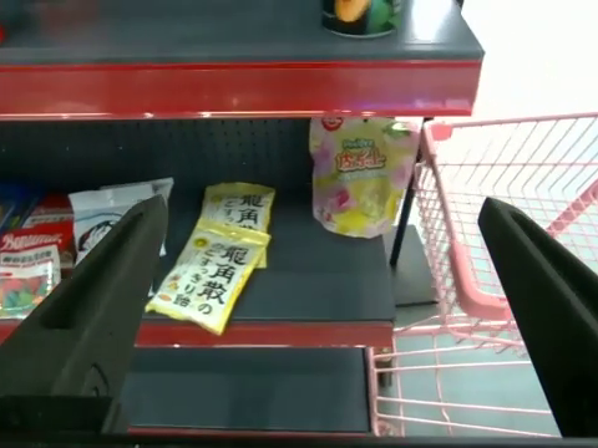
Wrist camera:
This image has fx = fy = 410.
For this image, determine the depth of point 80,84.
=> The camera is 0.305 metres from point 80,84.
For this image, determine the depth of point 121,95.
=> The camera is 0.309 metres from point 121,95.
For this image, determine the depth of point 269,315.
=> The camera is 0.629 metres from point 269,315.
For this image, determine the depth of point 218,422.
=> The camera is 0.895 metres from point 218,422.
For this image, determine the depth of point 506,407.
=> The camera is 0.966 metres from point 506,407.
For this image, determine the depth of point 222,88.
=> The camera is 0.305 metres from point 222,88.
